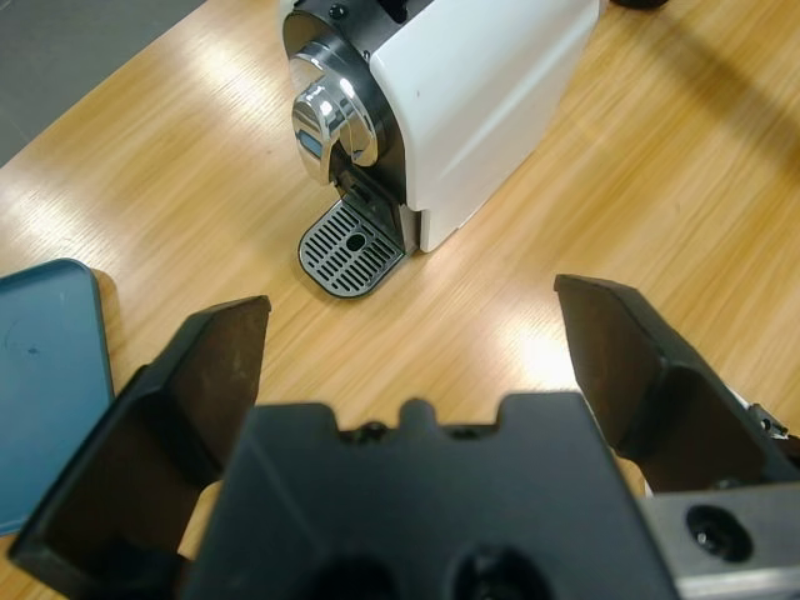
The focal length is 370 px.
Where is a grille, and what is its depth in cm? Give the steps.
Location: (345, 253)
Endpoints: (315, 225), (377, 283)
Size in pixels = √((377 - 315)² + (283 - 225)²) = 85 px
True size ≈ 8.2 cm
Distance from the camera = focal length × true size / size in pixels = 370 × 8.2 / 85 = 35.7 cm
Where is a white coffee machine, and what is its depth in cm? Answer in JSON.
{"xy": [426, 99], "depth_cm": 19.0}
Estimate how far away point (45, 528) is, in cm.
5.1
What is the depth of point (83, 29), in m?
1.368
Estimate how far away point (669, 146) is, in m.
0.396
